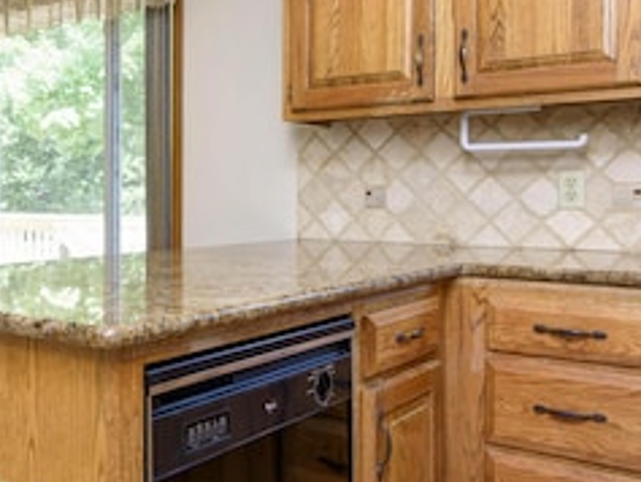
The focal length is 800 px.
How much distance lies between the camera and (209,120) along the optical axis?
315 centimetres

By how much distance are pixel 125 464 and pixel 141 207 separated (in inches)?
95.2

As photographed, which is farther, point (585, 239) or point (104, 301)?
point (585, 239)

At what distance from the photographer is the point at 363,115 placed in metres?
2.48

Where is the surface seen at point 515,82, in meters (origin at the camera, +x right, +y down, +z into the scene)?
(0.49, -0.42, 2.24)

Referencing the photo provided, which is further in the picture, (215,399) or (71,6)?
(71,6)

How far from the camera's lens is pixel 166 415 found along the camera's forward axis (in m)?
1.13

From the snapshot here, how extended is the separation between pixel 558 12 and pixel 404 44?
0.41m

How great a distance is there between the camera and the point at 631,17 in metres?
2.11

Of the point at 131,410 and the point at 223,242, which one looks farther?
the point at 223,242

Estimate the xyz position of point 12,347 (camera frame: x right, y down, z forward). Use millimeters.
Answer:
(-460, 159, 1137)

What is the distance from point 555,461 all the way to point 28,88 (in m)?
2.92

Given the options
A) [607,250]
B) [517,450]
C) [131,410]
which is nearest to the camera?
[131,410]

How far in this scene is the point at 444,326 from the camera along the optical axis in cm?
212

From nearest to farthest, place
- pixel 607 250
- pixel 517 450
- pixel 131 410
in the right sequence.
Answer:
1. pixel 131 410
2. pixel 517 450
3. pixel 607 250

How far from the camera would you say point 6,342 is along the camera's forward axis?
1.14 m

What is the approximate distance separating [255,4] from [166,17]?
43cm

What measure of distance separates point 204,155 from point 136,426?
2185mm

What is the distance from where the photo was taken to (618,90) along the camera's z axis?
7.04 ft

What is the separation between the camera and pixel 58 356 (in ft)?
3.59

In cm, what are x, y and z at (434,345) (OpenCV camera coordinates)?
(26, 25, 205)

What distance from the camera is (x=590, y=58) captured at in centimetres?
216

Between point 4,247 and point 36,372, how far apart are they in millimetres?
3041
